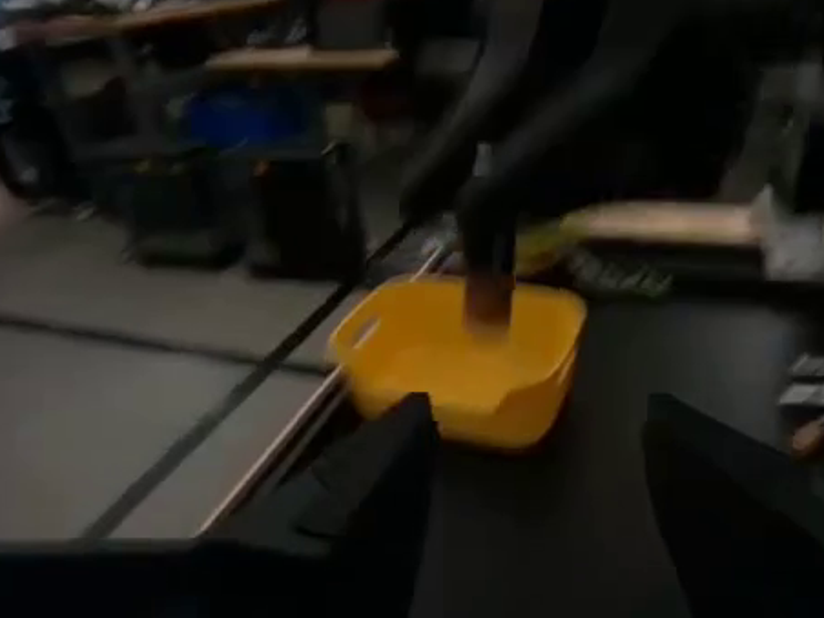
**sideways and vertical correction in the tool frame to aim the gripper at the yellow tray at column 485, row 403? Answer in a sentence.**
It's 0.005 meters left and 0.108 meters down in the gripper's frame.

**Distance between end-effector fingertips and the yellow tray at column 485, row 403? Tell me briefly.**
Roughly 0.233 meters.

